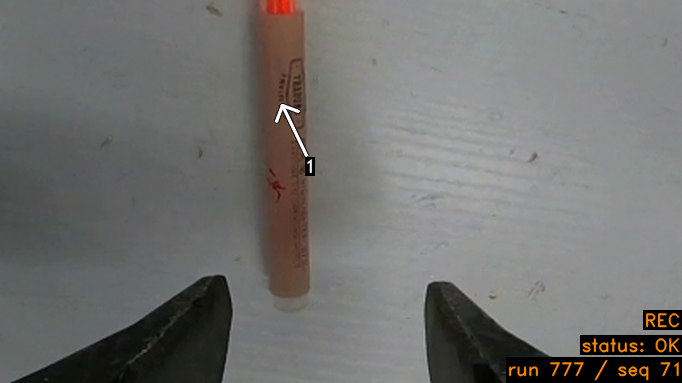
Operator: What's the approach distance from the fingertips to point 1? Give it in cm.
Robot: 3.7 cm
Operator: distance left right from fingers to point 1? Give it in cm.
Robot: left 1.1 cm
